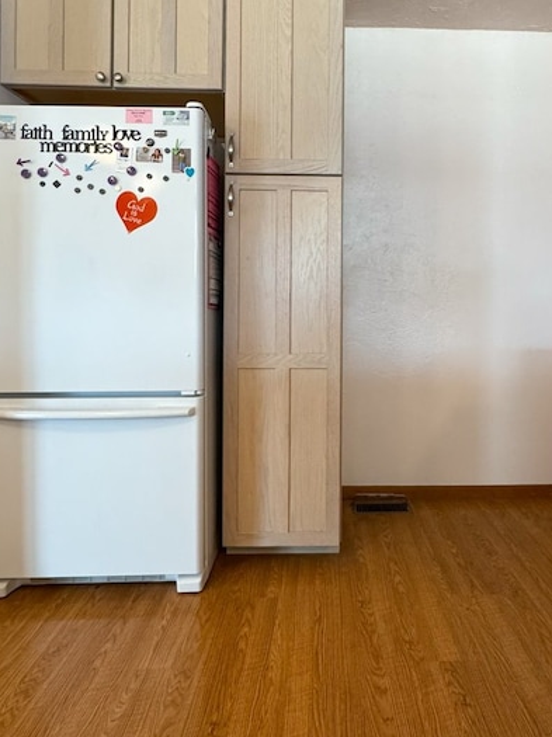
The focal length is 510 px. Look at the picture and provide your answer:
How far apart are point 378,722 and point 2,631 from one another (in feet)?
3.69

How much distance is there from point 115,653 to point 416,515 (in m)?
1.35

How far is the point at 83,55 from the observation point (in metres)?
1.82

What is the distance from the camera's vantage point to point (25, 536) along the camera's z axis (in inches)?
72.5

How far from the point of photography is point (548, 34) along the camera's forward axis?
2228mm

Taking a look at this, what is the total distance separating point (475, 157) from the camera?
235 centimetres

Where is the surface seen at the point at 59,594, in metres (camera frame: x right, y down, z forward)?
(-0.69, 0.72, 1.89)

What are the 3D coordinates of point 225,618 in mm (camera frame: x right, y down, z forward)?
(-137, 738, 1681)

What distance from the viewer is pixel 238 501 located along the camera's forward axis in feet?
6.50

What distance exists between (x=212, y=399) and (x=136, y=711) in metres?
0.90

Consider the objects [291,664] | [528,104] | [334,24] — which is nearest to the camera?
[291,664]

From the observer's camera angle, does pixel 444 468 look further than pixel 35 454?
Yes

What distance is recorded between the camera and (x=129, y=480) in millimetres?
1791

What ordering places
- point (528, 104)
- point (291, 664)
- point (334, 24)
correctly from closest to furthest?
point (291, 664) → point (334, 24) → point (528, 104)

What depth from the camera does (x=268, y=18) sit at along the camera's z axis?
1.74 meters

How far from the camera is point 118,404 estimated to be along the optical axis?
1.75 metres

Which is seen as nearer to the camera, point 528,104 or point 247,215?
point 247,215

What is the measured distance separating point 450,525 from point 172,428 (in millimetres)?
1300

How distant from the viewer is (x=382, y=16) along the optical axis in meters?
2.20

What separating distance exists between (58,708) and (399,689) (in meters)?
0.81

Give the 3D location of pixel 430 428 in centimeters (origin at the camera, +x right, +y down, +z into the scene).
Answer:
(78, 29, 252)

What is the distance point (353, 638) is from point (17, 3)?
2.39m
